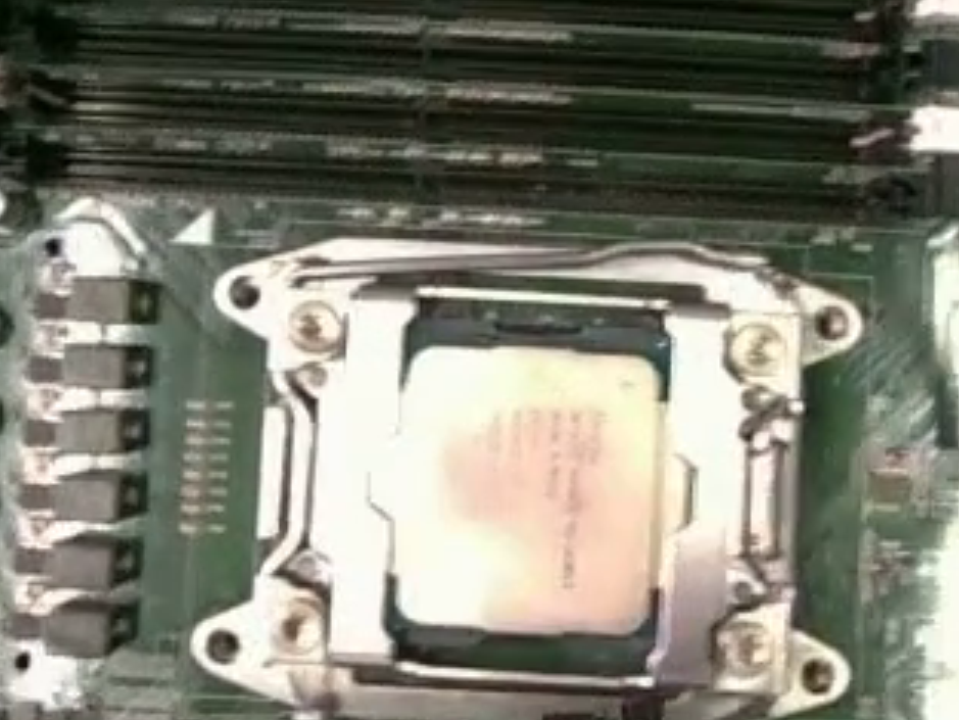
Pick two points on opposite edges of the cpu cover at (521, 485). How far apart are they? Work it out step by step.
Actual span: about 8.3 cm
Opposite edges: (262, 475), (795, 497)
Span in the image = sqrt((795 - 262)^2 + (497 - 475)^2) = 533 px
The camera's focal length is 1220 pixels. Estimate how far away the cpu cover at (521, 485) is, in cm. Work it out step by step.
Depth = focal length * actual span / span in the image = 1220 * 8.3 / 533 = 19.0 cm
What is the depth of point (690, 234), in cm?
19.6
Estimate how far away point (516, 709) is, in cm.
18.9
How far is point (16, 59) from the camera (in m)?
0.187
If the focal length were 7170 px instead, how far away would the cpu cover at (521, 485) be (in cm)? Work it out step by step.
Depth = focal length * actual span / span in the image = 7170 * 8.3 / 533 = 111.7 cm
